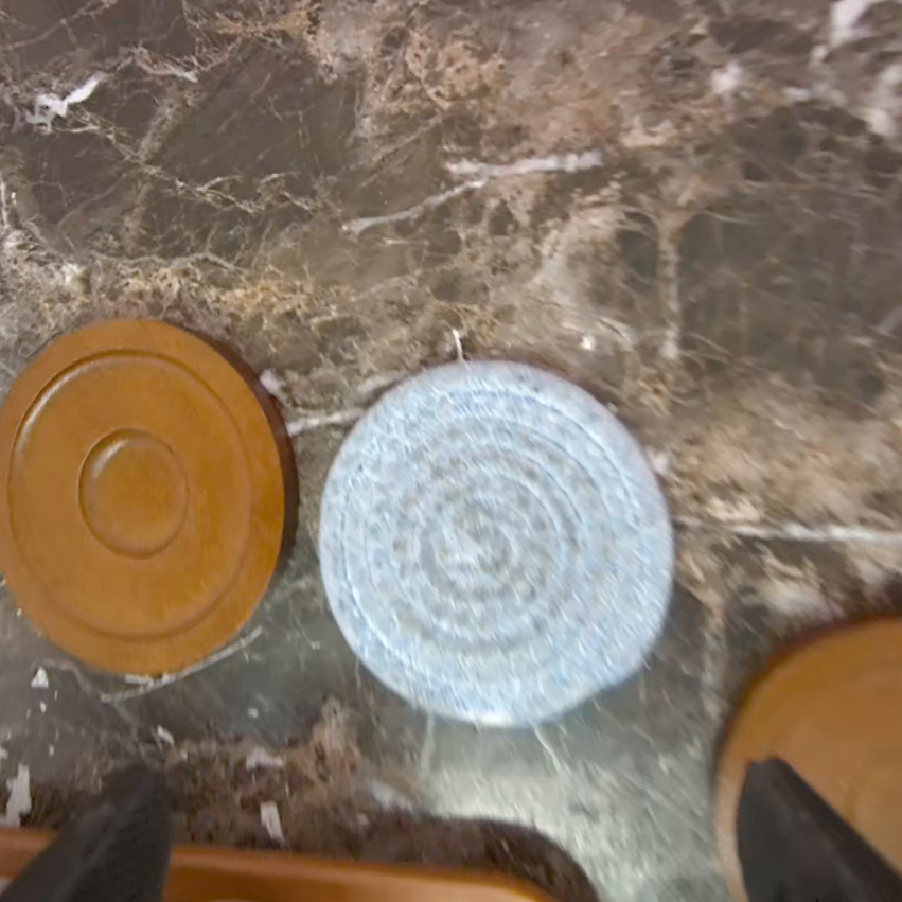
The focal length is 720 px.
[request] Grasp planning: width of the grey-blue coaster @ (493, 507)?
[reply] 0.106 metres
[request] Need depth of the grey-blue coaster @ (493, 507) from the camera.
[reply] 0.217 metres
